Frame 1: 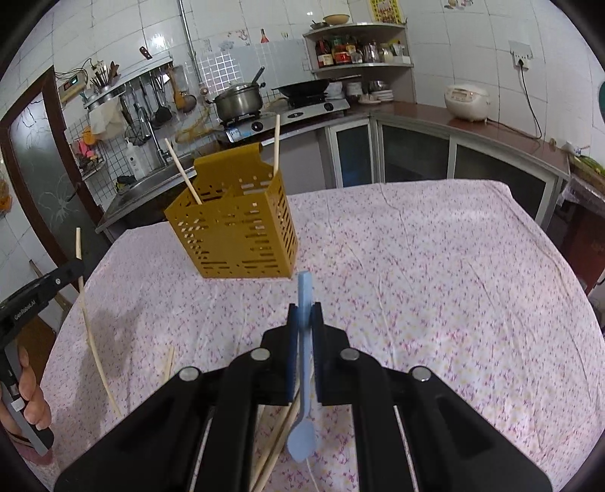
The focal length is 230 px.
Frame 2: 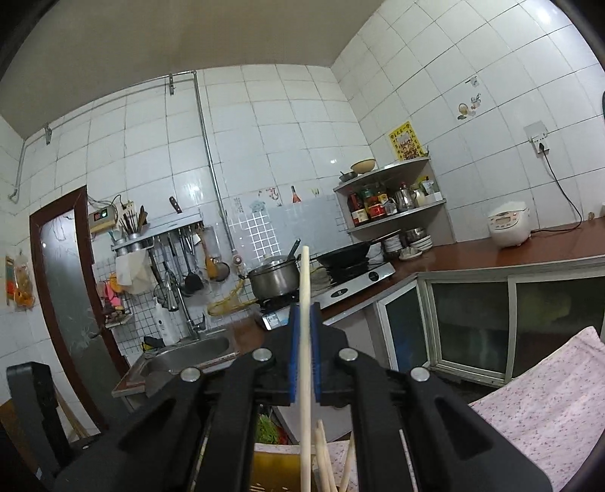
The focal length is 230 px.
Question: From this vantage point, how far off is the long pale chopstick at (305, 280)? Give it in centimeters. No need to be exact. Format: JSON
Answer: {"estimate_cm": 14}

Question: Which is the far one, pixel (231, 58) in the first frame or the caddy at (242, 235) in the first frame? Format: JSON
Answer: {"estimate": "pixel (231, 58) in the first frame"}

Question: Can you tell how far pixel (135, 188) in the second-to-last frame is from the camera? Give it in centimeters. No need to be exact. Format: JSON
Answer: {"estimate_cm": 97}

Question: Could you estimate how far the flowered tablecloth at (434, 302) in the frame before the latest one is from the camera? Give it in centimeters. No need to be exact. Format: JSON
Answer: {"estimate_cm": 24}

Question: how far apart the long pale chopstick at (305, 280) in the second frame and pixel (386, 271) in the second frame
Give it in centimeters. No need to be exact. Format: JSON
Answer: {"estimate_cm": 108}

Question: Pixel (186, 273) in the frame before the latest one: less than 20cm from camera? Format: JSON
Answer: {"estimate": false}

